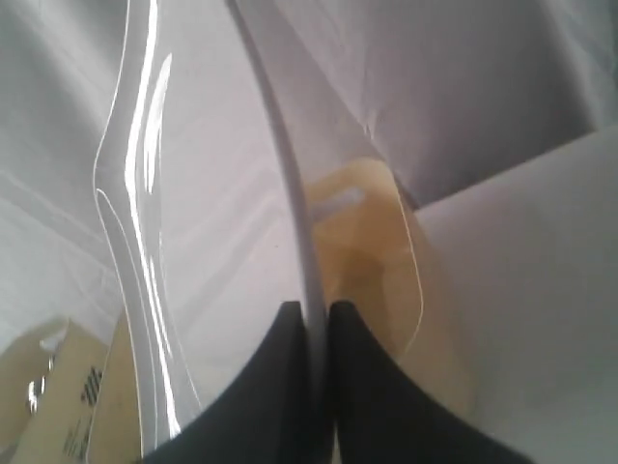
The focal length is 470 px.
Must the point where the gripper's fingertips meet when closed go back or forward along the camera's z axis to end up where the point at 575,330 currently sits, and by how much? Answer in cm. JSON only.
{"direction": "forward", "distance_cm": 32.1}

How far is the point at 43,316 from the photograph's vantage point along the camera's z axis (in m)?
0.958

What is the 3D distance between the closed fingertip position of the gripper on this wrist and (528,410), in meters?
0.380

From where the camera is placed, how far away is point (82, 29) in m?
0.563

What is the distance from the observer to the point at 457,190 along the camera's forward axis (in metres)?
0.709

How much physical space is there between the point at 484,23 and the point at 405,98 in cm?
12.2

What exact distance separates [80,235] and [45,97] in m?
0.260

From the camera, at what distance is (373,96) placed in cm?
61.8

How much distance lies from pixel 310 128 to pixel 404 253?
0.221 m

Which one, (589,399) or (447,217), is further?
(447,217)

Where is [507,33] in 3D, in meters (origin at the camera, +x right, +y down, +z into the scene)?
(0.237, -0.214, 0.570)

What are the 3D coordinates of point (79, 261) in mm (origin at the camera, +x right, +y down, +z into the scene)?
(-405, 85, 851)

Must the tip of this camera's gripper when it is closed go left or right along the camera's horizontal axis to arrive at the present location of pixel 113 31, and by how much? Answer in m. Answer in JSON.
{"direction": "left", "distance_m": 0.227}

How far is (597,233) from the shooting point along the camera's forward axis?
49.2 cm

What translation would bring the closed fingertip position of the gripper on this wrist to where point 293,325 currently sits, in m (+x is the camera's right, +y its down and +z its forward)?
(-0.003, -0.008, -0.018)

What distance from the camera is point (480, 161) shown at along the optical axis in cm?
67.9

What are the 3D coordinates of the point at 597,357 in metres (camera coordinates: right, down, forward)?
(0.251, 0.125, 0.417)

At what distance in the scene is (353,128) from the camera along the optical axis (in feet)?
2.128

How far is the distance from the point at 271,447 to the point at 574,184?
1.891ft

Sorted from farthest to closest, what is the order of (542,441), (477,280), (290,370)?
(477,280)
(542,441)
(290,370)

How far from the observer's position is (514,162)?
2.219 feet

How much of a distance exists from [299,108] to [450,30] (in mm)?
205

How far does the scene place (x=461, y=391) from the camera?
1.443 feet

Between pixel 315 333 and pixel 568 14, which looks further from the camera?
pixel 568 14

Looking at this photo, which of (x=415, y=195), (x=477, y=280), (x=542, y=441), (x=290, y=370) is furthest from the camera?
(x=415, y=195)

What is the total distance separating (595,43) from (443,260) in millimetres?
305
